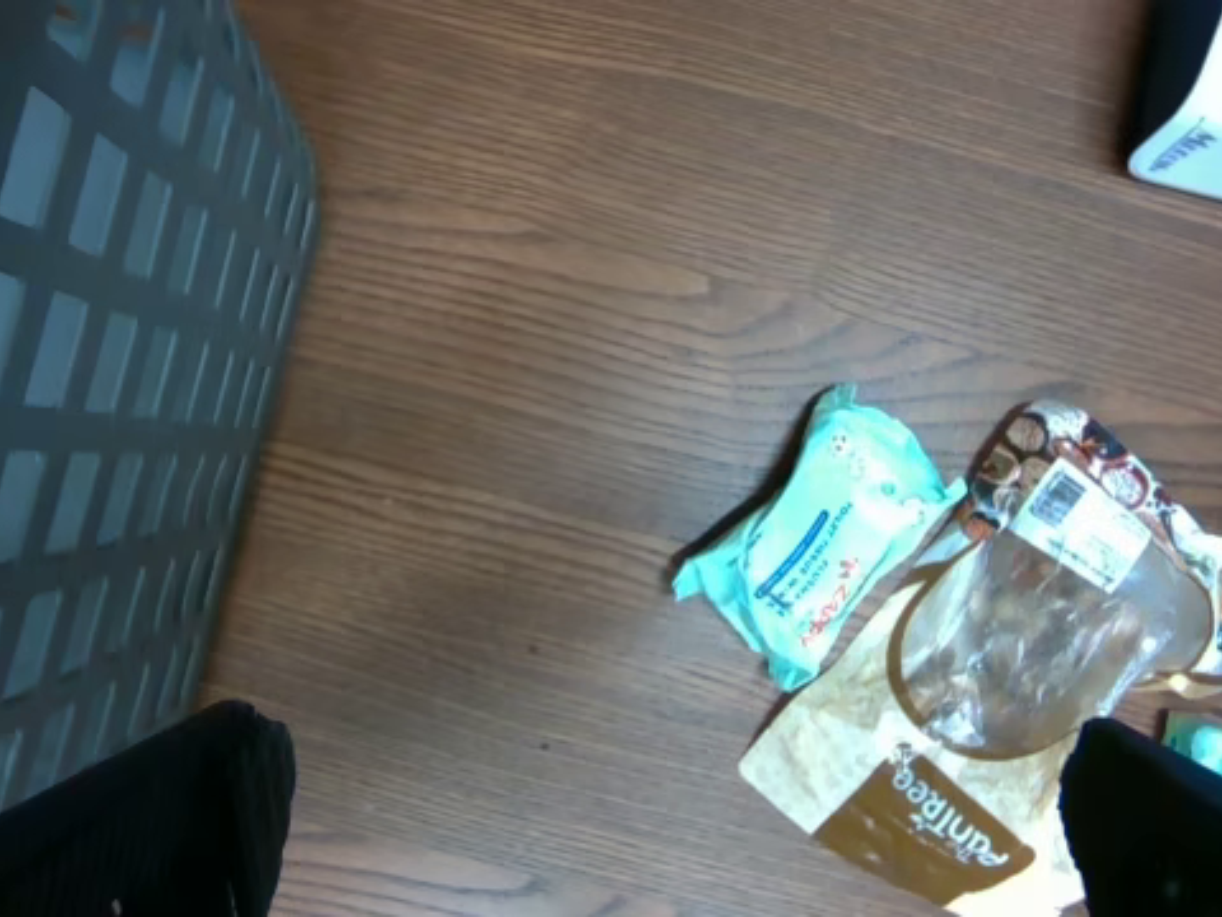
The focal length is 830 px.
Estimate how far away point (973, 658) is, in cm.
36.2
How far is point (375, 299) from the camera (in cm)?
37.6
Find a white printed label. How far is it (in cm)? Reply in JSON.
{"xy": [1070, 520], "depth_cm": 35.3}
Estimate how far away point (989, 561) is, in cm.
36.9
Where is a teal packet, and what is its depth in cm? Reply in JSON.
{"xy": [795, 564], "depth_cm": 35.2}
